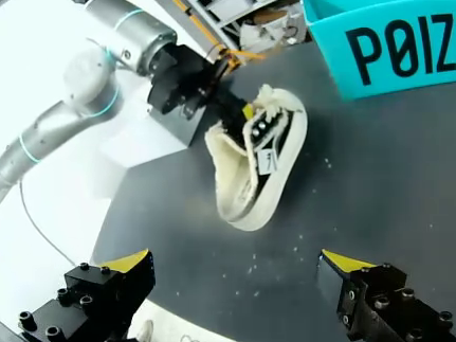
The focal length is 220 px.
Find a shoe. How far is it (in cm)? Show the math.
Location: (252, 164)
Endpoints: (204, 134), (291, 171)
Apparent size = sqrt((291 - 204)^2 + (171 - 134)^2) = 95 px
True size: about 14.2 cm
Distance from the camera = focal length * true size / apparent size = 220 * 14.2 / 95 = 32.9 cm
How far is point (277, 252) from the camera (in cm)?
28.3
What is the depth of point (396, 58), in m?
0.237
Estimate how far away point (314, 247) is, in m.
0.257
